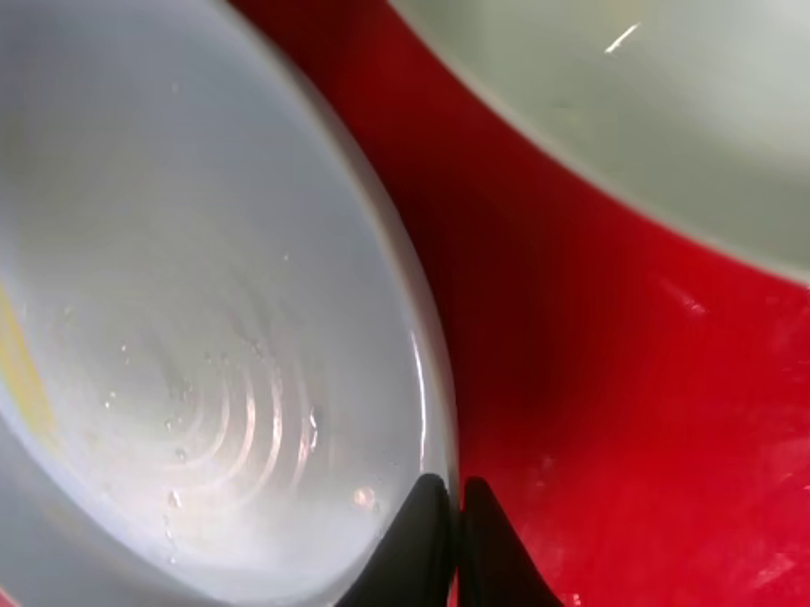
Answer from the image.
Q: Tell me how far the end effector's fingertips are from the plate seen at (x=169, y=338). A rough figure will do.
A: roughly 7 cm
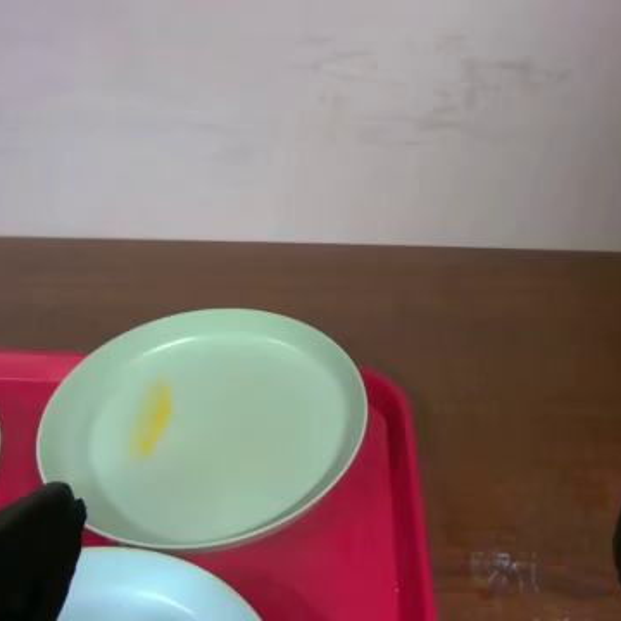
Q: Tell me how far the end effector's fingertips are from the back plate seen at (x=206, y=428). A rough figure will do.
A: roughly 26 cm
